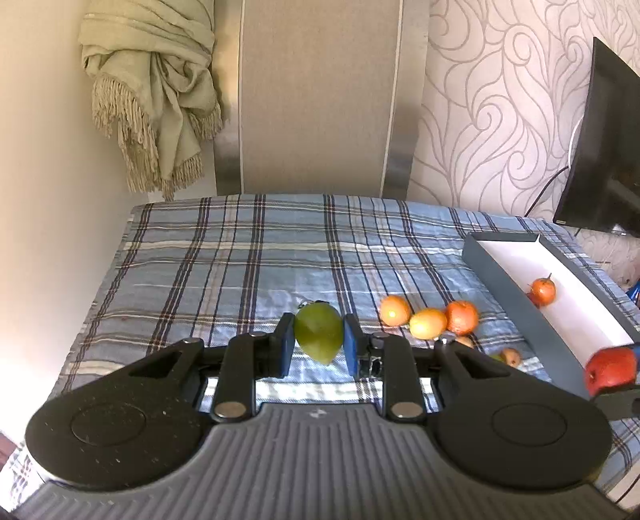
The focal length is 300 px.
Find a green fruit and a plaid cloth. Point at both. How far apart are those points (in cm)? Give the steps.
Green fruit: at (319, 322), depth ~ 13.8 cm
Plaid cloth: at (212, 269), depth ~ 35.1 cm
Gap across the image ~ 13.2 cm
Depth gap = 35.1 - 13.8 = 21.3 cm
Distance = sqrt(gap across the image**2 + depth gap**2) = sqrt(13.2**2 + 21.3**2) = 25.1 cm
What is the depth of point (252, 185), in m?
0.58
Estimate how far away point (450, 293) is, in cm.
34.3
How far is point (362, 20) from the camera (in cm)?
41.1
